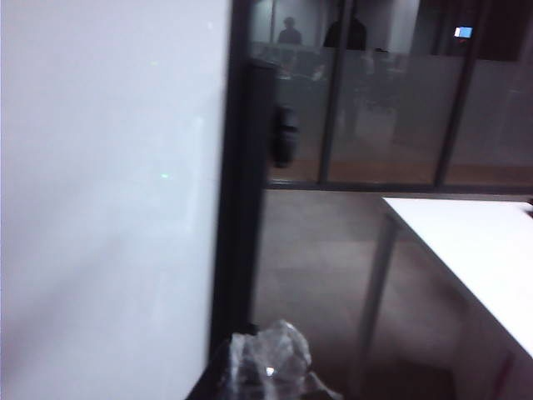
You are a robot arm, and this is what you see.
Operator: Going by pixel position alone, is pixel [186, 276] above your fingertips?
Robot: Yes.
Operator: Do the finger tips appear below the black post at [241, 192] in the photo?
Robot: Yes.
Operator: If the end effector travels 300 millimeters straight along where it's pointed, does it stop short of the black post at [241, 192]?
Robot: No.
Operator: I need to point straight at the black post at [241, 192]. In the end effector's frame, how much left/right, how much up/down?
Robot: Left by 18 millimeters, down by 67 millimeters.
